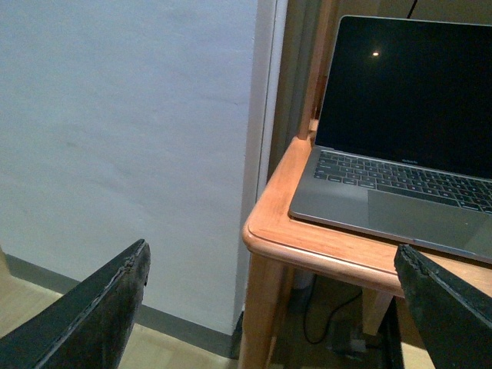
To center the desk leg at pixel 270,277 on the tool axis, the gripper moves 21 millimeters right and 199 millimeters down.
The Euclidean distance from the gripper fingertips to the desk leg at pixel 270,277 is 270 millimeters.
